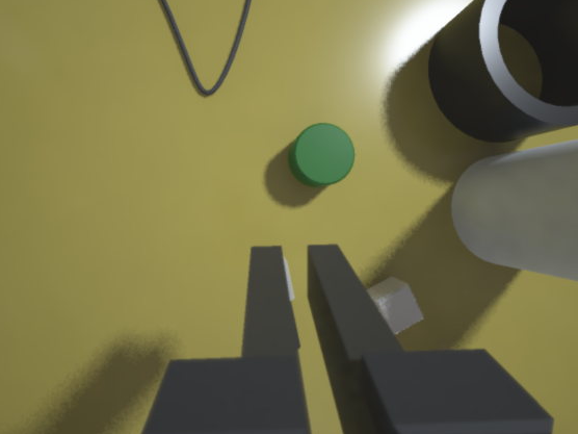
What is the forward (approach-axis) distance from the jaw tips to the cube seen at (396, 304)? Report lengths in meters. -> 0.064 meters
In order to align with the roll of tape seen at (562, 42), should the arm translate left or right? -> Right
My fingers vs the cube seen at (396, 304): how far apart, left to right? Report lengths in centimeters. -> 6.6 centimeters right
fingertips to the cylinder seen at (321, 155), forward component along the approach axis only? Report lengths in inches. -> 3.2 inches
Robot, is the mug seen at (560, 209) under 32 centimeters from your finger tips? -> Yep
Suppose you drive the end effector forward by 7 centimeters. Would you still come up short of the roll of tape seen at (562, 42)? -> Yep
